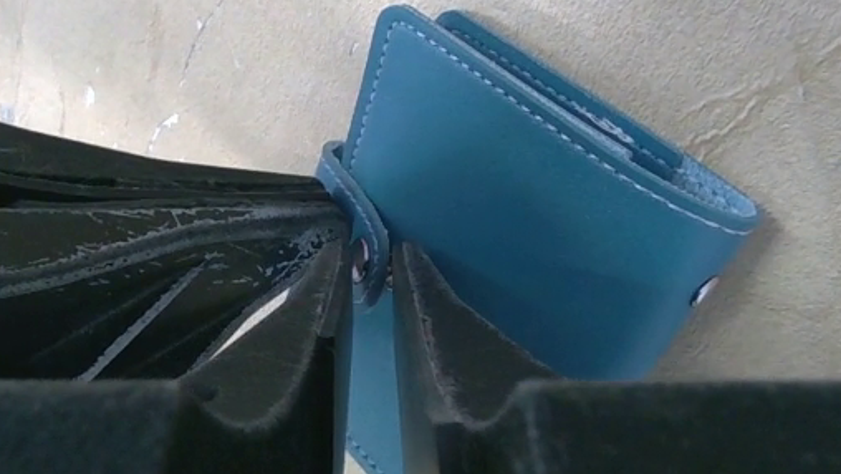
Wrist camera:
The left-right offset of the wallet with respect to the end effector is 4 cm to the right.
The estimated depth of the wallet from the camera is 12 cm.
